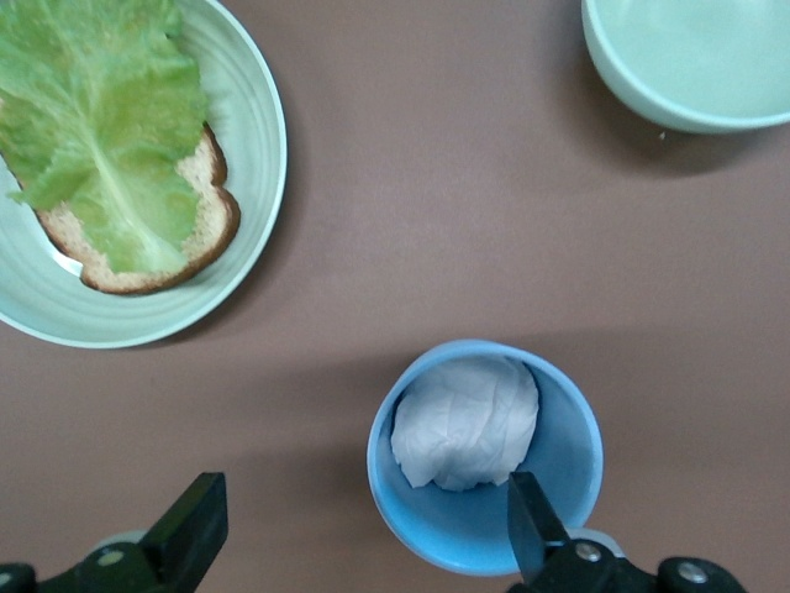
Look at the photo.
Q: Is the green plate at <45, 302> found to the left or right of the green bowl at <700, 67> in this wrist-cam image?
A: left
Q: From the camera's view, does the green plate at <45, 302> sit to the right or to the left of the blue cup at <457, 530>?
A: left
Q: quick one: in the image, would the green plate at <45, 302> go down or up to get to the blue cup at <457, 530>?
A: down
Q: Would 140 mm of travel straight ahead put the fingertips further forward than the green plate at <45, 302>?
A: yes
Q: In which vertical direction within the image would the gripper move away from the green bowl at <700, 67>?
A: down
